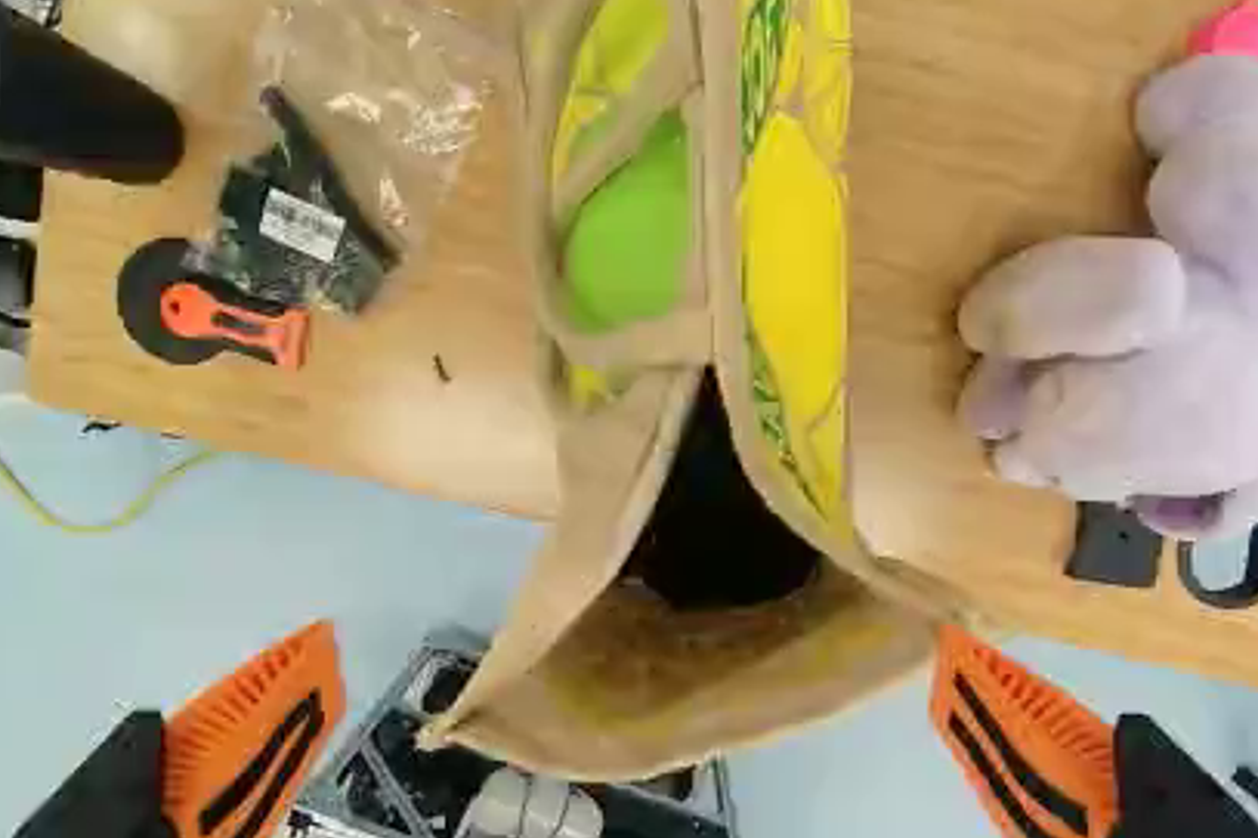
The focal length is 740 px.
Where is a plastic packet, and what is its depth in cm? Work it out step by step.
Position in the image: (369, 72)
Endpoints: (255, 118), (452, 181)
Size in the image = sqrt((452 - 255)^2 + (181 - 118)^2) = 207 px
Physical size ≈ 14.6 cm
Depth = focal length * physical size / size in the image = 740 * 14.6 / 207 = 52.2 cm
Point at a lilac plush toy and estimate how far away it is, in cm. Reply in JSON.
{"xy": [1139, 372], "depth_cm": 39.2}
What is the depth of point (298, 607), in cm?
135.8
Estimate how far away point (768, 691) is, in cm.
28.3
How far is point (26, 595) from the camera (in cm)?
137.3
